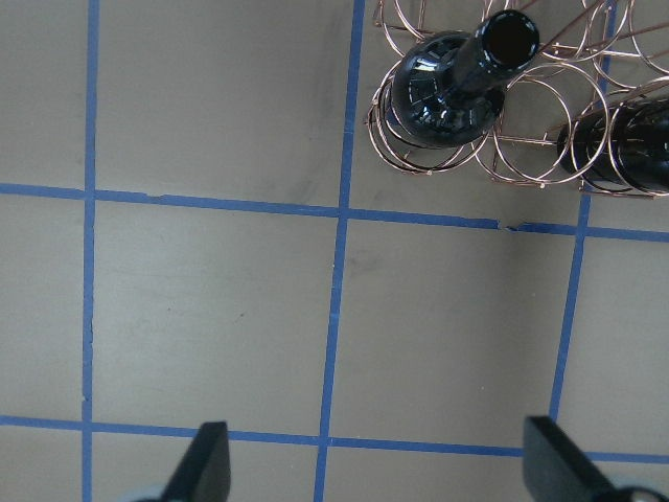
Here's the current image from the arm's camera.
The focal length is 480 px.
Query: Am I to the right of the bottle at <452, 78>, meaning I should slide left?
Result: no
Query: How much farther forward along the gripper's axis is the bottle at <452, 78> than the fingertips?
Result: 4.5 inches
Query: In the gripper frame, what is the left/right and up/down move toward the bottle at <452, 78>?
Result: right by 2.0 inches, up by 5.6 inches
